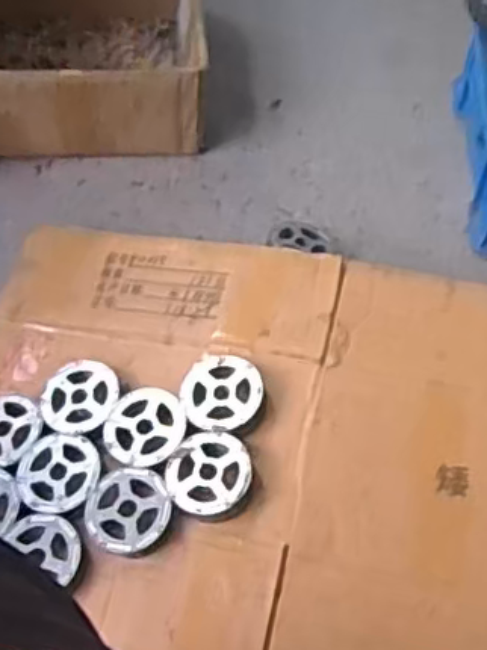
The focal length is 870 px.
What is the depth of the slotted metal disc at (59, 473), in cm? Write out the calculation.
Edge pixels: (16, 473), (101, 473)
Physical size ≈ 8.0 cm
Size in the image = 101 − 16 = 85 px
Depth = focal length × physical size ÷ size in the image = 870 × 8.0 ÷ 85 = 81.9 cm
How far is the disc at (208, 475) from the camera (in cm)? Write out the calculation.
Edge pixels: (162, 475), (253, 475)
Physical size ≈ 8.3 cm
Size in the image = 253 − 162 = 91 px
Depth = focal length × physical size ÷ size in the image = 870 × 8.3 ÷ 91 = 79.4 cm
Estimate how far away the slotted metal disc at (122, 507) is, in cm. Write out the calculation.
Edge pixels: (84, 511), (173, 511)
Physical size ≈ 8.1 cm
Size in the image = 173 − 84 = 89 px
Depth = focal length × physical size ÷ size in the image = 870 × 8.1 ÷ 89 = 79.2 cm
